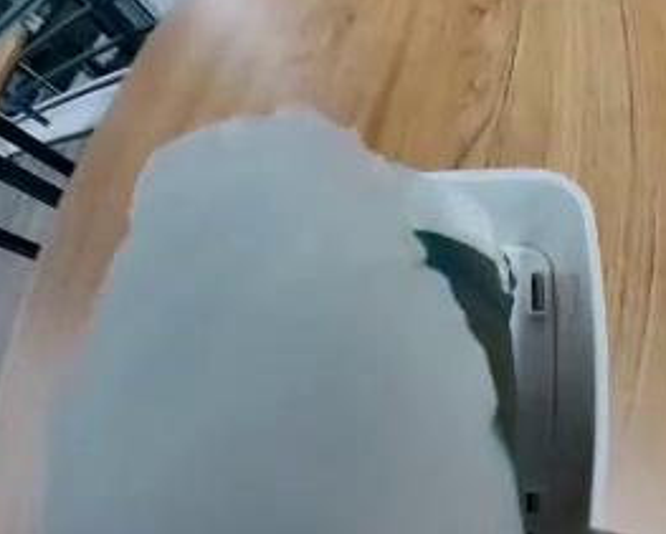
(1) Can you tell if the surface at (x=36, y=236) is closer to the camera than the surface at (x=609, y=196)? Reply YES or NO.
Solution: NO
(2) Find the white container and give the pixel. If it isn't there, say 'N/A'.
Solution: (x=553, y=320)
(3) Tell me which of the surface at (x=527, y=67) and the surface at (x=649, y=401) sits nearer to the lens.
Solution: surface at (x=649, y=401)
